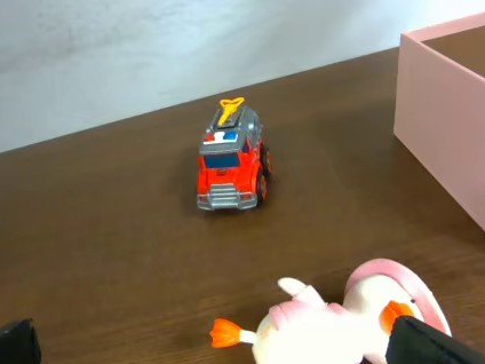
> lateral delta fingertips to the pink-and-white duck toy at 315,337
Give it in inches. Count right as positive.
2.0
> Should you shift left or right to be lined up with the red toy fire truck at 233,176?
right
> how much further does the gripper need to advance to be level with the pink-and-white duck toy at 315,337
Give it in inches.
2.8
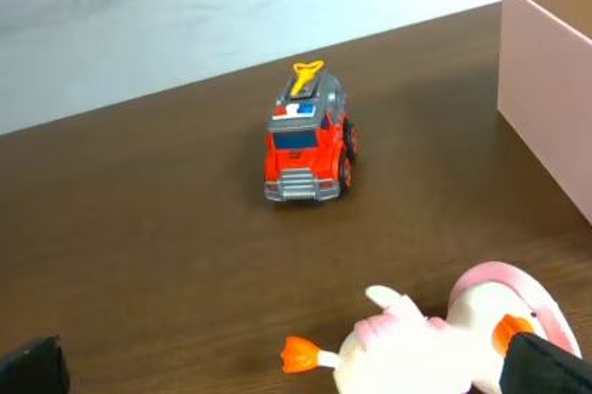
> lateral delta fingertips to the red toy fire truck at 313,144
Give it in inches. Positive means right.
0.7
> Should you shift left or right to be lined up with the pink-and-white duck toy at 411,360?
right
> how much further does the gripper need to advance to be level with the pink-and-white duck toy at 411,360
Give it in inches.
2.8
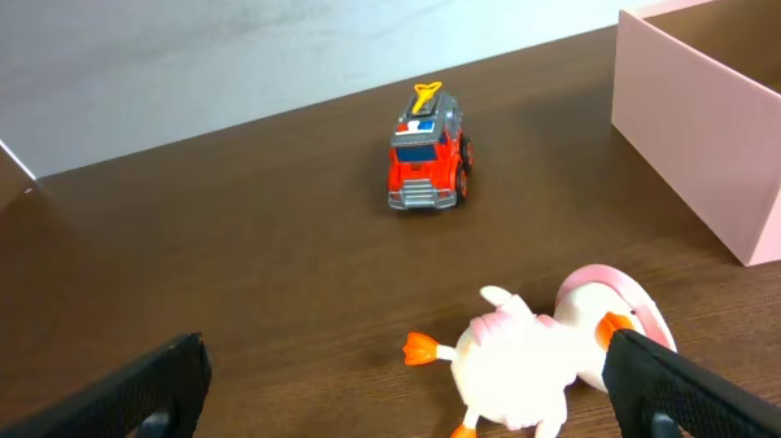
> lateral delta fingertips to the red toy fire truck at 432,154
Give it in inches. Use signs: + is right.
0.7
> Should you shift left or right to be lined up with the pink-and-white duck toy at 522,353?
right
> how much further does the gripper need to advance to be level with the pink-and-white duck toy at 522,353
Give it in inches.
2.8
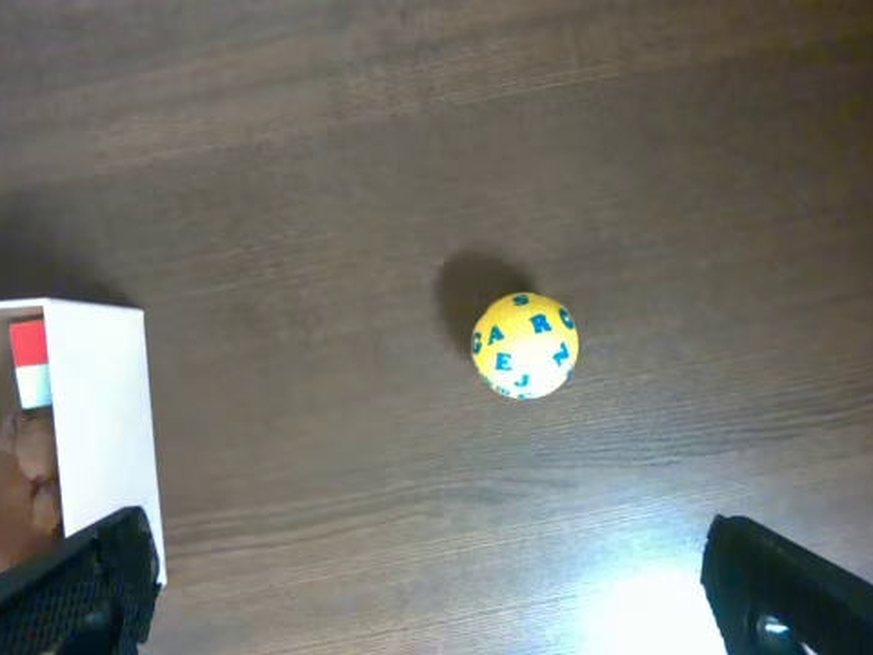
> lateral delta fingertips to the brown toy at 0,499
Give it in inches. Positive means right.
-9.8
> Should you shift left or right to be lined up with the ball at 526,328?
right
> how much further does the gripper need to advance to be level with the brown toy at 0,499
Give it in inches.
7.3
